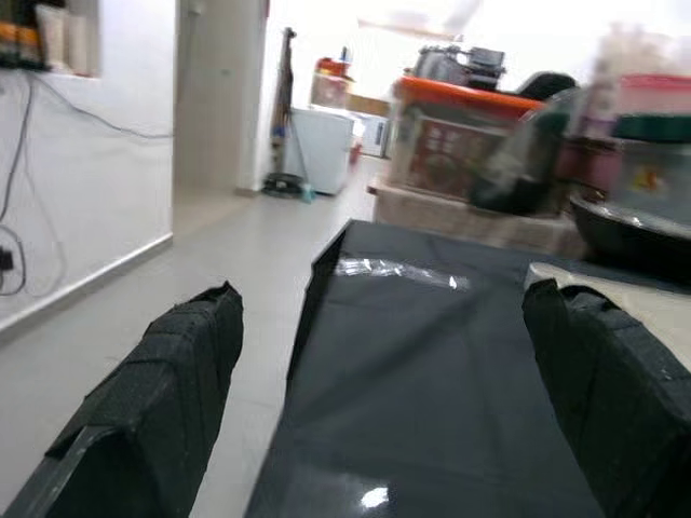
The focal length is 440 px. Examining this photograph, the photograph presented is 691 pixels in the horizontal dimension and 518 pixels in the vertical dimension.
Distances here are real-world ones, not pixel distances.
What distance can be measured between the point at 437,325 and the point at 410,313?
3.1 centimetres

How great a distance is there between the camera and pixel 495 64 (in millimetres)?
1104

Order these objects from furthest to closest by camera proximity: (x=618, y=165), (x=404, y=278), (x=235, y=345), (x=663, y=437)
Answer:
(x=618, y=165), (x=404, y=278), (x=235, y=345), (x=663, y=437)

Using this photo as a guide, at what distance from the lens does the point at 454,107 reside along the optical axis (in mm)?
1067

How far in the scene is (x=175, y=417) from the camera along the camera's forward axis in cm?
7.0

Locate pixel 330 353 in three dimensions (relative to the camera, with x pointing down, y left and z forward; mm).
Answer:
(82, 14, 366)

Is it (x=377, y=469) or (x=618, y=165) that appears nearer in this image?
(x=377, y=469)

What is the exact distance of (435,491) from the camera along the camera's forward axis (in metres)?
0.251

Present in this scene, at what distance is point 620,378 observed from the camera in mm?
71

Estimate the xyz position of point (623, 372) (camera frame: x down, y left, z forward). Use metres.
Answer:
(0.019, -0.044, 0.070)

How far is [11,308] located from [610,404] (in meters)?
1.666

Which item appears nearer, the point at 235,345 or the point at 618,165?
the point at 235,345

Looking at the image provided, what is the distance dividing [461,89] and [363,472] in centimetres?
99.6

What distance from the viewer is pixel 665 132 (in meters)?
0.791

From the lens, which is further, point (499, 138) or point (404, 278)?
point (499, 138)

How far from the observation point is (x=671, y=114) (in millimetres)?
786

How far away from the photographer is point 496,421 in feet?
1.046

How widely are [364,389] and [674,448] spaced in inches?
10.98

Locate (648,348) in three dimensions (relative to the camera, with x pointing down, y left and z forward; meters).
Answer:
(0.015, -0.049, 0.071)

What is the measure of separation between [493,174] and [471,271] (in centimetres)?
53.4

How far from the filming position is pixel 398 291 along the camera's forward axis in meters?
0.507

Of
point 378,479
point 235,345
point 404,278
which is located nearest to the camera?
point 235,345

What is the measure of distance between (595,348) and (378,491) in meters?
0.205
